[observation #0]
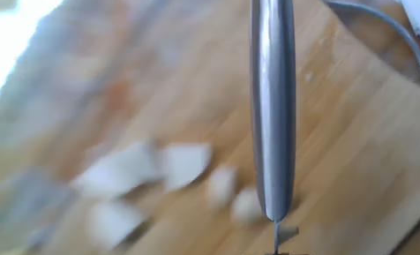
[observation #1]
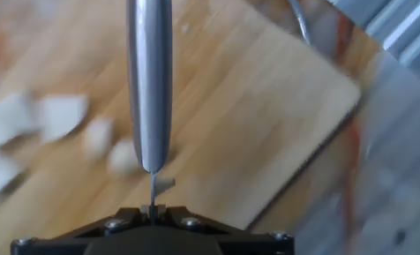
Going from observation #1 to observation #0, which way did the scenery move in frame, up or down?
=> down
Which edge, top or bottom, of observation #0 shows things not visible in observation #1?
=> top
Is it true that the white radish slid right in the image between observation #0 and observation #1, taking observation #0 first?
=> no
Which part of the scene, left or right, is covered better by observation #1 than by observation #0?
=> right
